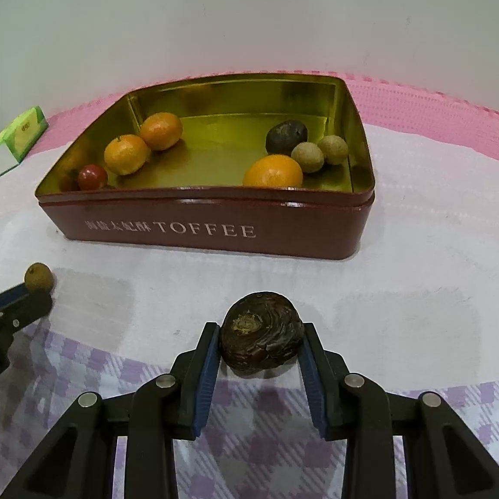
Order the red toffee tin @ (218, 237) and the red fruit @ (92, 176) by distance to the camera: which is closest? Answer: The red toffee tin is closer to the camera.
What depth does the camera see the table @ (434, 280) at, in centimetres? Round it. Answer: Looks like 14 cm.
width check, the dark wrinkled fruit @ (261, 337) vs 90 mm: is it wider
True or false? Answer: false
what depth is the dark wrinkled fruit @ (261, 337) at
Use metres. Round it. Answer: Somewhere near 0.10 m.
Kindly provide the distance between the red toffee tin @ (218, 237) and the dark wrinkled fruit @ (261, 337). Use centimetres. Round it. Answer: Roughly 7 cm.
